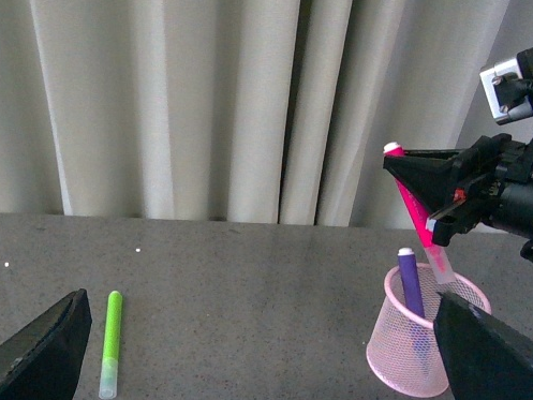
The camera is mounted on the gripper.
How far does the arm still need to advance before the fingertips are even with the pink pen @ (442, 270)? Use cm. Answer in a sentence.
Only counting the approach direction, the pink pen @ (442, 270) is forward of the fingertip plane by 23.6 cm.

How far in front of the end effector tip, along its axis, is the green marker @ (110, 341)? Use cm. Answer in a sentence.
The approach depth from the fingertips to the green marker @ (110, 341) is about 23.6 cm.

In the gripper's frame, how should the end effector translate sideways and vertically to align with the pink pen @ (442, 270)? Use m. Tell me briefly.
The gripper should go 0.195 m right and 0.167 m down.

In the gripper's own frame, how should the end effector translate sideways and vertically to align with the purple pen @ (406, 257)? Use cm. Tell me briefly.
Shift 16.5 cm right and 15.9 cm down.

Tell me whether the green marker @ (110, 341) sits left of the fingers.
yes

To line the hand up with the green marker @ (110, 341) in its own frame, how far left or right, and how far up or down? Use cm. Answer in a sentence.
It's 11.9 cm left and 25.5 cm down in the gripper's frame.

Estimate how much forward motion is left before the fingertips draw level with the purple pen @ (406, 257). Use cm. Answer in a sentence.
The along-axis distance from the fingertips to the purple pen @ (406, 257) works out to 24.5 cm.

